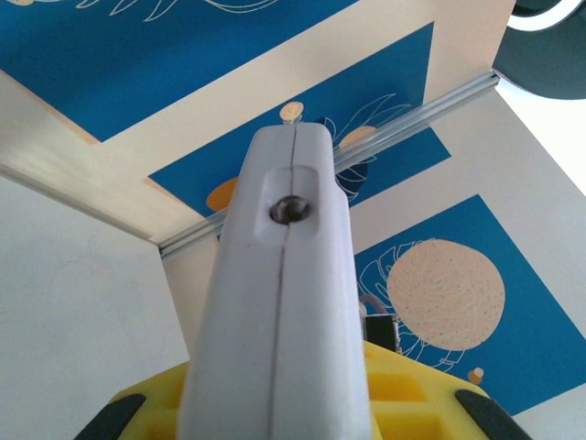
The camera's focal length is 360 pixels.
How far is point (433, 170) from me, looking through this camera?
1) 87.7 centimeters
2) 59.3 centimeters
1

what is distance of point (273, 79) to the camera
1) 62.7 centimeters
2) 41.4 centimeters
1

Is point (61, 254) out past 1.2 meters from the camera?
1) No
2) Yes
1

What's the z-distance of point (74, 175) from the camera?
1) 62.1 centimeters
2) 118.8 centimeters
1

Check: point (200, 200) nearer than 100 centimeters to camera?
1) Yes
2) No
1

